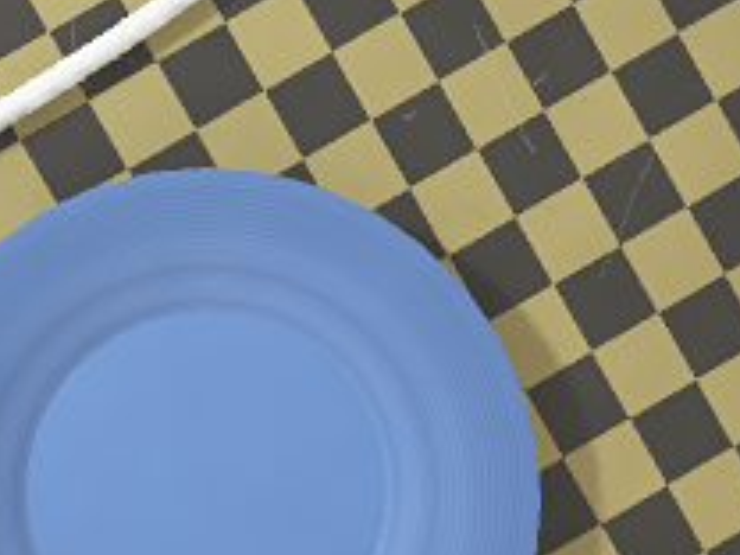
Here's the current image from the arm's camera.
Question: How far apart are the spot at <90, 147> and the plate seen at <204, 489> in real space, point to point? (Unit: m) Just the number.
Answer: 0.095

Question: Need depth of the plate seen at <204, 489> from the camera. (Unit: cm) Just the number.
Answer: 27.4

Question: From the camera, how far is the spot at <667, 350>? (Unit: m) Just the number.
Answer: 0.303

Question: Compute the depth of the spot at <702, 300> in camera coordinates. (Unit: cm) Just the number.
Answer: 30.5

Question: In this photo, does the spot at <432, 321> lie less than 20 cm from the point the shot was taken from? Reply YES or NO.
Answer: NO

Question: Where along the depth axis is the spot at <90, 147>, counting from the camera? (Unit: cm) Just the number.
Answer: 27.1

